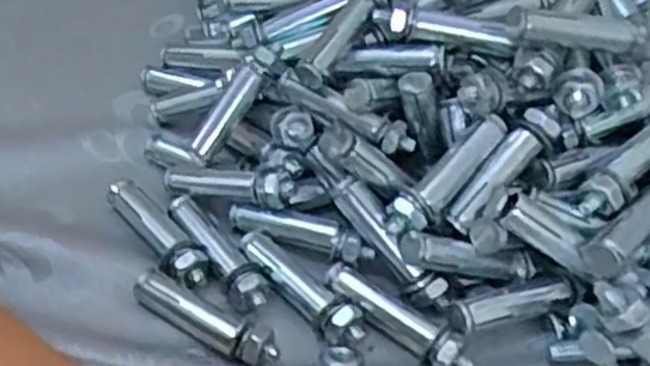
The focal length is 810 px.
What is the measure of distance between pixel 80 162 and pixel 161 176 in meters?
0.037

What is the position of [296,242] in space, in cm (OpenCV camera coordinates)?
(-1.1, 2.2, 29.6)

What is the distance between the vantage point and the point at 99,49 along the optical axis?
37.6cm

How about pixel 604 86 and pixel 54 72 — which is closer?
pixel 604 86

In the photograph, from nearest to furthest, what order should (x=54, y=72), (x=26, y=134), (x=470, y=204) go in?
(x=470, y=204) → (x=26, y=134) → (x=54, y=72)

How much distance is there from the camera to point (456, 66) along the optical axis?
313 mm

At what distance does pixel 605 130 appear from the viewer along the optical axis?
303 millimetres

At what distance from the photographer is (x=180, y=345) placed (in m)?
0.270

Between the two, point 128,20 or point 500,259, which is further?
point 128,20

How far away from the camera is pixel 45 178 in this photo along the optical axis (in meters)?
0.313

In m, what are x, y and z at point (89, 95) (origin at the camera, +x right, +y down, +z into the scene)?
(-0.106, -0.040, 0.352)

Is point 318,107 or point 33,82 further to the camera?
point 33,82

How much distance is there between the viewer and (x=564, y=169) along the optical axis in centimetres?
29.2

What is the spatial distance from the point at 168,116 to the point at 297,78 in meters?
0.065

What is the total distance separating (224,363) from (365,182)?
8.1cm

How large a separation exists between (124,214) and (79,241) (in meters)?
0.020

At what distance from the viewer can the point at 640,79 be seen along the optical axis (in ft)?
0.970

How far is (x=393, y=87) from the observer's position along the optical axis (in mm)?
300

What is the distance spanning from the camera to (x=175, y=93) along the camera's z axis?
1.123ft

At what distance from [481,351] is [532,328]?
20 millimetres

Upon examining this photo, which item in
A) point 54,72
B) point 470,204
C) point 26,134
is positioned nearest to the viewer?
point 470,204

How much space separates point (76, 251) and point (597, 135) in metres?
0.192

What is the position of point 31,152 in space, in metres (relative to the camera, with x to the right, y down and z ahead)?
(-0.122, -0.012, 0.323)
